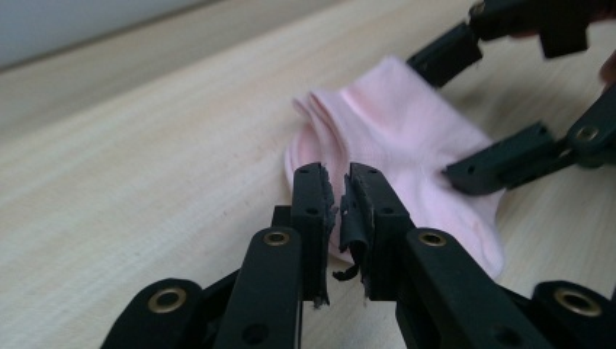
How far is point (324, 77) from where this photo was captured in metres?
0.181

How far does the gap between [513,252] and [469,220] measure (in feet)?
0.128

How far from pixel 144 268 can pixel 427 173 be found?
118mm

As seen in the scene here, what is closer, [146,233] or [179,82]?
[146,233]

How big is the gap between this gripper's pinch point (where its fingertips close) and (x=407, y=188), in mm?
31

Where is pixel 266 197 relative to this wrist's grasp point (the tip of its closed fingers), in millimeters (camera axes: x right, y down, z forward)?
(-27, 2, 22)

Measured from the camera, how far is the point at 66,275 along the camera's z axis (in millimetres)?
108

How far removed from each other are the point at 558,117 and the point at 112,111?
25.2 centimetres

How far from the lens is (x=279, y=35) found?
196mm

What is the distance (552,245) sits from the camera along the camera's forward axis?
0.471ft

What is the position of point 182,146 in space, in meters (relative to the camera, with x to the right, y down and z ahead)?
(-0.057, -0.013, 0.142)

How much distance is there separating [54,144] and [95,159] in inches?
0.75

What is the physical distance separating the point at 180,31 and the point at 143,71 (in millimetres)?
39

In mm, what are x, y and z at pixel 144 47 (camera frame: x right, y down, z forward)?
(-90, -70, 172)

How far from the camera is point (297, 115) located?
0.162 meters

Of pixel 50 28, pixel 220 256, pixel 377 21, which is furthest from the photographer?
pixel 377 21

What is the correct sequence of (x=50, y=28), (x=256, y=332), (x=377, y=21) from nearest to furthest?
(x=256, y=332)
(x=50, y=28)
(x=377, y=21)

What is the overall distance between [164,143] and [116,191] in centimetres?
2.9

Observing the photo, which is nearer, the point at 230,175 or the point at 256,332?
the point at 256,332

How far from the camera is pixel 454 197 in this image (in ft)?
0.427

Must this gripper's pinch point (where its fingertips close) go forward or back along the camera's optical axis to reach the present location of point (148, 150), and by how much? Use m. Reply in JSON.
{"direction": "forward", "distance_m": 0.025}

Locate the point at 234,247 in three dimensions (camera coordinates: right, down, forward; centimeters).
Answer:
(-2.8, 2.8, 12.2)

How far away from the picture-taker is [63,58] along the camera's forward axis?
15.9 centimetres

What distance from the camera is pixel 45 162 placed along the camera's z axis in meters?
0.129

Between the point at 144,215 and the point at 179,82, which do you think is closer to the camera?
the point at 144,215

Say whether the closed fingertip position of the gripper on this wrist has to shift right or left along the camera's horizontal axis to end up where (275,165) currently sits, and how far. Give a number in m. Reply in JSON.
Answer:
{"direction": "left", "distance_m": 0.025}

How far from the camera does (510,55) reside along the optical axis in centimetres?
22.4
